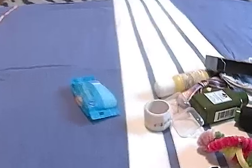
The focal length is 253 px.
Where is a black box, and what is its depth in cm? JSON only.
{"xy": [232, 66], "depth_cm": 33.5}
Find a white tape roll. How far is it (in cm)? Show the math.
Position in the image: (158, 115)
Edges: (143, 115), (171, 115)
Apparent size = 171 - 143 = 28 px
Physical size ≈ 3.3 cm
Distance = focal length · physical size / apparent size = 253 · 3.3 / 28 = 29.8 cm
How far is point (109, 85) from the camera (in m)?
0.39
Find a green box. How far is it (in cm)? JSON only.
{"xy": [219, 104], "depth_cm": 29.2}
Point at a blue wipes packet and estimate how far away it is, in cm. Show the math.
Position in the image: (95, 99)
Edges: (78, 106), (108, 89)
Apparent size = √((108 - 78)² + (106 - 89)²) = 34 px
Physical size ≈ 4.6 cm
Distance = focal length · physical size / apparent size = 253 · 4.6 / 34 = 34.2 cm
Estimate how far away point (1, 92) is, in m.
0.40
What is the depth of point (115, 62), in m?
0.46
